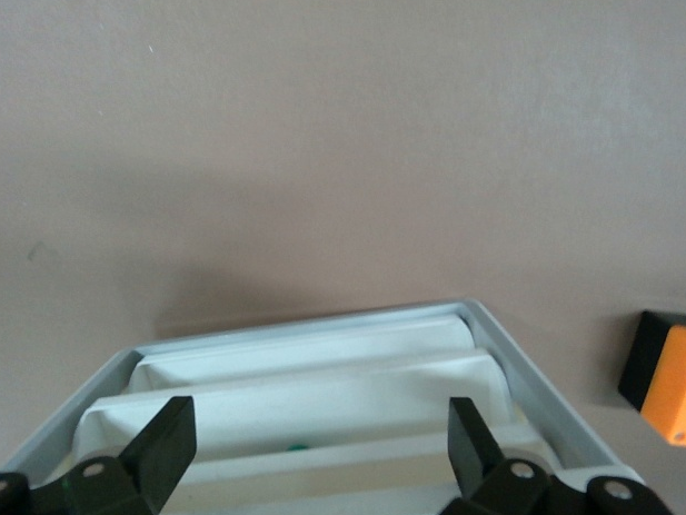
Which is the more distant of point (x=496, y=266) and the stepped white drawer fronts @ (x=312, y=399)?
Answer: point (x=496, y=266)
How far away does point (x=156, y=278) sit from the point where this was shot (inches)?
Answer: 13.5
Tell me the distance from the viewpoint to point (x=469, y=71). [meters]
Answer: 0.293
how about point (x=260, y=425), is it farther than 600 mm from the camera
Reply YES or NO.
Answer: NO
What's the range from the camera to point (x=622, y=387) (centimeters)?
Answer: 35.0
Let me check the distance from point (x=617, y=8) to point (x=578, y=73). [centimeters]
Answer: 4.4
